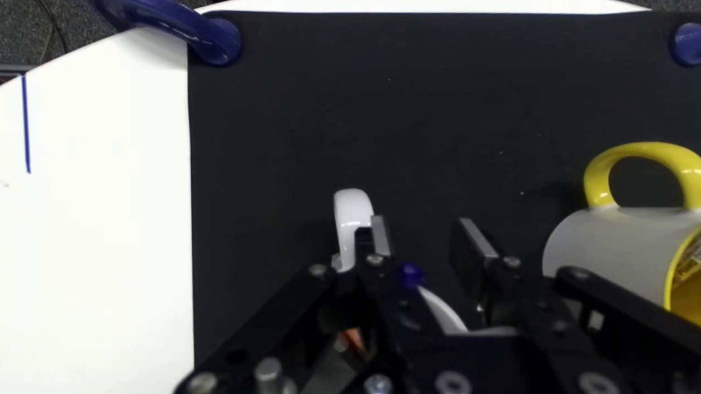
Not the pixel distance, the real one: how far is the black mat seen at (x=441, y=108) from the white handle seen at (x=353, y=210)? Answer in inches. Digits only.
4.8
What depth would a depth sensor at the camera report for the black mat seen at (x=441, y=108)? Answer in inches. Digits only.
10.3
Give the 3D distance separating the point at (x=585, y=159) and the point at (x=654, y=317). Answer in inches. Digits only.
7.6
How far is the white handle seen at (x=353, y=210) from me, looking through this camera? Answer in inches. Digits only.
7.1
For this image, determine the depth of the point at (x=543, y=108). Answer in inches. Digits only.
10.5
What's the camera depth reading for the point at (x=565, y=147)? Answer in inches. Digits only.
10.5
